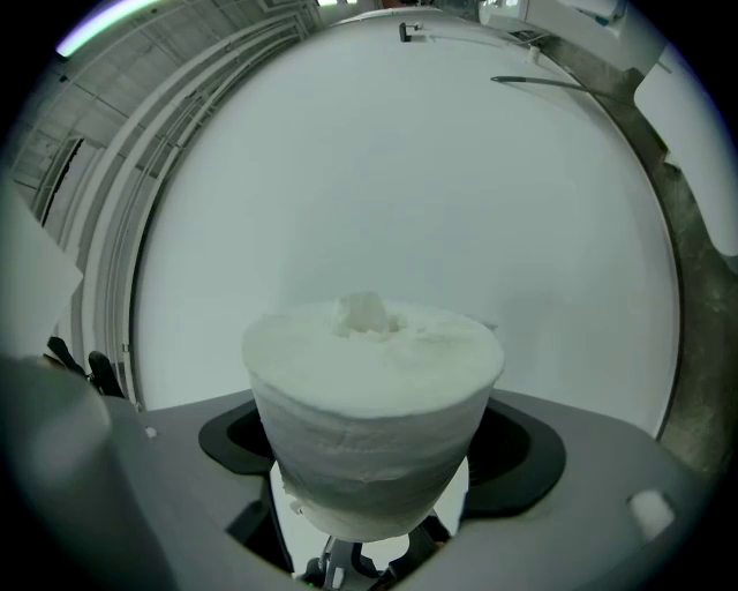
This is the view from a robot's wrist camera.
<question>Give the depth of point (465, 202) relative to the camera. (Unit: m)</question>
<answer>0.212 m.</answer>
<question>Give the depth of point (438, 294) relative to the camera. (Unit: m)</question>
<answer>0.217 m.</answer>
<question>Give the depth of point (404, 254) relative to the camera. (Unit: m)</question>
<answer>0.225 m.</answer>
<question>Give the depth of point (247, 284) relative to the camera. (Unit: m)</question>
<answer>0.253 m.</answer>
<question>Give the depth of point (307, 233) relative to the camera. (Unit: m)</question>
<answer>0.244 m.</answer>
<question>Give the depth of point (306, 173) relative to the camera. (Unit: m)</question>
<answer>0.244 m.</answer>
